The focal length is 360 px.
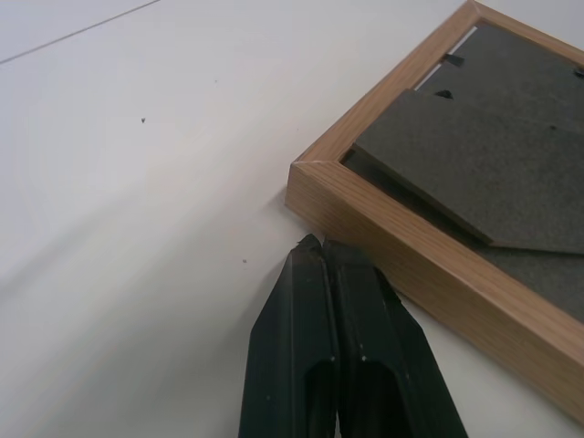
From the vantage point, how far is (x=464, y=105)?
10.8 cm

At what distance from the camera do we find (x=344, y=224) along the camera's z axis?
9.2 centimetres

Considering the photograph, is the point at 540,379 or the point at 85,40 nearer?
the point at 540,379

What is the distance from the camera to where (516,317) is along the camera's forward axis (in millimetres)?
77

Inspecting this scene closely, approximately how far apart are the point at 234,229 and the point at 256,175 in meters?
0.02

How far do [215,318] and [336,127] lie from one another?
62mm

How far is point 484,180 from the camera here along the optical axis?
9.3 centimetres

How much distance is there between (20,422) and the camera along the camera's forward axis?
76mm

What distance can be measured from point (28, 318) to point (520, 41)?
0.20 metres

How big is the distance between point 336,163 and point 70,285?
0.08m

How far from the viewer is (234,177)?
0.12 metres

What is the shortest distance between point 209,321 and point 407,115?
7.9 centimetres

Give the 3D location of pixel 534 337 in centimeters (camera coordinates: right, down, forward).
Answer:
(5.2, 2.5, 7.7)

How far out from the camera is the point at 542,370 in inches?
3.19

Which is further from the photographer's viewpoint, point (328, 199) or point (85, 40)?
point (85, 40)

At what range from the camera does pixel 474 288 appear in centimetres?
7.9

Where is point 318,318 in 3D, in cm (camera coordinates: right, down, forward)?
(0.5, 1.7, 6.2)

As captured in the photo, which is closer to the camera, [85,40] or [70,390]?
[70,390]

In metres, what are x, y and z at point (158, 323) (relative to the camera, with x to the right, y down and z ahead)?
(-0.034, 0.026, 0.090)

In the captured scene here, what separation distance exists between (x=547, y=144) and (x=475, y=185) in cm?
3.4

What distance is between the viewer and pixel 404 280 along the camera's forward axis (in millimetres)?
90
